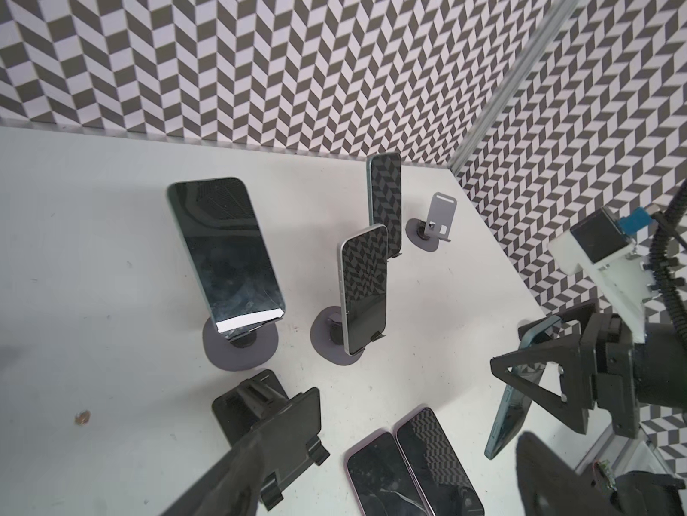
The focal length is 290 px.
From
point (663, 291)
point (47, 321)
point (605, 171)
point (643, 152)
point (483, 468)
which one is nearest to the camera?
point (663, 291)

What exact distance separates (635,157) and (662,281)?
0.520 m

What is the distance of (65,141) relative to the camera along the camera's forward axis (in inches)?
18.48

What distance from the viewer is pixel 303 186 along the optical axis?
1.913 feet

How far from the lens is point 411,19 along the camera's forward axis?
1.737 feet

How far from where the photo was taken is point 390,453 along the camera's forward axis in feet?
0.248

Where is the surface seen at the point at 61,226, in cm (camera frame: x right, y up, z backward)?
(-32.7, 3.1, -39.7)

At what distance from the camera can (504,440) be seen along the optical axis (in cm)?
25.8

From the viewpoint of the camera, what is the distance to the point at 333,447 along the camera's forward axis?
1.099ft

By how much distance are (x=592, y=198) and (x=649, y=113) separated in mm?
159

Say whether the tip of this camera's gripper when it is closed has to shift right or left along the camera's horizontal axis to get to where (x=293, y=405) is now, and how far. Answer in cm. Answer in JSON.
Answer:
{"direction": "left", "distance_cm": 5.4}

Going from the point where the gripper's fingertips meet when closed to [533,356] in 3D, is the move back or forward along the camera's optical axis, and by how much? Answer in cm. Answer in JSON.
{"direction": "forward", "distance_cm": 11.4}

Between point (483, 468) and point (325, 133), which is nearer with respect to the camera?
point (483, 468)

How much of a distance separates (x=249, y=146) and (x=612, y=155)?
0.724 m

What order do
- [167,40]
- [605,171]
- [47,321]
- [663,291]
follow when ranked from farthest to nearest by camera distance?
[605,171] → [167,40] → [47,321] → [663,291]

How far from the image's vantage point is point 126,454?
287mm

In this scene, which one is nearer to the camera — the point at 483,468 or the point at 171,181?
the point at 483,468

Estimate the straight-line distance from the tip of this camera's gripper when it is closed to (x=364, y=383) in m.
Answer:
0.322

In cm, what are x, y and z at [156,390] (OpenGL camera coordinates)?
(-19.2, -13.2, -32.3)

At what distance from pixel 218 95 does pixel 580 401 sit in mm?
608

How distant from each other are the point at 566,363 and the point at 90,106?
652mm

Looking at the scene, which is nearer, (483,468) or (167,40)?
(483,468)

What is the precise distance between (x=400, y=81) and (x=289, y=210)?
1.135ft

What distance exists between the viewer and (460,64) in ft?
2.041

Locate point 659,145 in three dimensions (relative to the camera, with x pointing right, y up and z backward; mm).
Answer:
(578, 196, -468)

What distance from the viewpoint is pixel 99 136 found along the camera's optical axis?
49.5cm

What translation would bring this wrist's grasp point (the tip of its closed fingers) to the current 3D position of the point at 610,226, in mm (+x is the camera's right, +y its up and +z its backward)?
(173, 79, -90)
